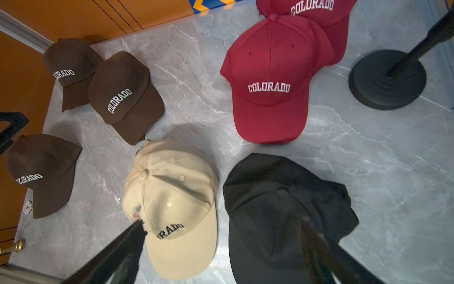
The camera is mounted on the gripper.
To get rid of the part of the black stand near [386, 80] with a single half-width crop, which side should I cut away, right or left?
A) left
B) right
B
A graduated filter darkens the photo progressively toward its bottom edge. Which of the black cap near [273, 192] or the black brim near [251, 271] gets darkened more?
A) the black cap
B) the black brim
B
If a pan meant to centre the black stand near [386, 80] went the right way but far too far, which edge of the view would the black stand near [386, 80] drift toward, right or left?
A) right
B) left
B
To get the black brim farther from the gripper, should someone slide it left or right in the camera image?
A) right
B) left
A
